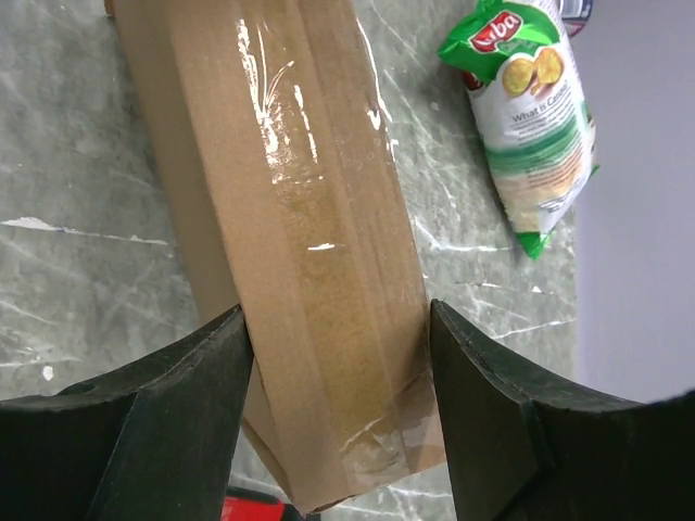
Q: Is point column 455, row 490 nearer to the camera than point column 629, row 231, or the other way round?
Options: point column 629, row 231 | point column 455, row 490
A: point column 455, row 490
Q: how far away is point column 525, row 243 from the camera in this shot
Options: 883 millimeters | 482 millimeters
A: 482 millimeters
Q: What distance is point column 540, row 478 from the camera at?
Options: 144 millimeters | 62 millimeters | 94 millimeters
A: 62 millimeters
